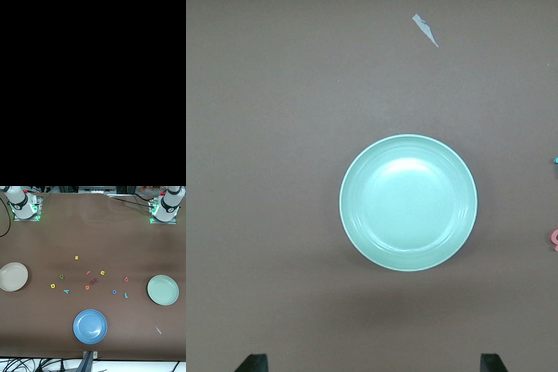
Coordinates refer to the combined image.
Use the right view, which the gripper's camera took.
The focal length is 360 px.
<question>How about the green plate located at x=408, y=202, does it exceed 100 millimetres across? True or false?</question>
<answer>True.</answer>
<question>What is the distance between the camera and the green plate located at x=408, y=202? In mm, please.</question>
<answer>535 millimetres.</answer>
